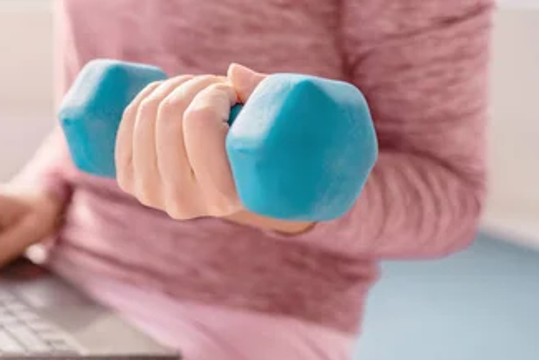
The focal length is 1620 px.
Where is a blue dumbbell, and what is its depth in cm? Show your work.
Position in the image: (261, 143)
Endpoints: (62, 107), (373, 160)
Size in pixels = sqrt((373 - 62)^2 + (160 - 107)^2) = 315 px
Actual size ≈ 14.8 cm
Depth = focal length * actual size / size in pixels = 1620 * 14.8 / 315 = 76.1 cm
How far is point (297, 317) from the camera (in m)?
1.077
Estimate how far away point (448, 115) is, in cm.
100.8
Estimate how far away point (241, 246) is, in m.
1.091
